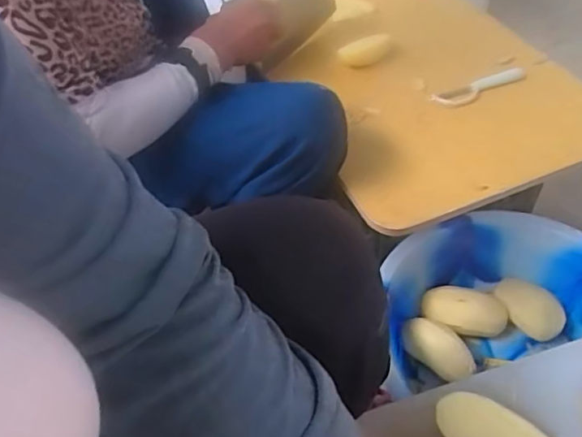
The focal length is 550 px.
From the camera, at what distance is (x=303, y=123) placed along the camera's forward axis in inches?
22.28

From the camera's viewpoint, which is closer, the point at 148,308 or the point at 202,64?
the point at 148,308

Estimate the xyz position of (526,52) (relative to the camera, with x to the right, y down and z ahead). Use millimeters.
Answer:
(360, -254, 827)

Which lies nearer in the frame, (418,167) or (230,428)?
(230,428)

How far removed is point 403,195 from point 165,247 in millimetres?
418

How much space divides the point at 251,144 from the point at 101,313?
382 millimetres

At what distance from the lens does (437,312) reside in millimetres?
790

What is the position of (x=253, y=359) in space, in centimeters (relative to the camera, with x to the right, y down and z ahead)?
(-1.9, 7.1, 28.3)

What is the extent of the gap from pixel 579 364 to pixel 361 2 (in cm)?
66.0

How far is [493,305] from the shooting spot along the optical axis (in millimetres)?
799

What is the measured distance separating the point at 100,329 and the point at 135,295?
0.02 meters

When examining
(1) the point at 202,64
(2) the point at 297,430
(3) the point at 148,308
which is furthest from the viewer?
(1) the point at 202,64

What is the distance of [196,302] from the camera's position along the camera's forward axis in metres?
0.27

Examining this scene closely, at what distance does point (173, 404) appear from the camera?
269 millimetres

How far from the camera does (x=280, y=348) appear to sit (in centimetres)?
30.0

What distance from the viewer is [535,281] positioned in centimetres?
81.5

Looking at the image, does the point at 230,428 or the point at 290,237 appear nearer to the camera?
the point at 230,428

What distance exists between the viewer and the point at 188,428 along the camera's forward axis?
27.2cm

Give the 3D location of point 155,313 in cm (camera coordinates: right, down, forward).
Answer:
(-6.2, 4.4, 25.9)

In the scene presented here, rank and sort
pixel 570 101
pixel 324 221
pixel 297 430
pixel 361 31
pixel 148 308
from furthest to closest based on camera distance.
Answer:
1. pixel 361 31
2. pixel 570 101
3. pixel 324 221
4. pixel 297 430
5. pixel 148 308

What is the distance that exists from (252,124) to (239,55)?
0.16 meters

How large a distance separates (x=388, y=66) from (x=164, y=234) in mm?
619

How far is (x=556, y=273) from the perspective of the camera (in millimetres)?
793
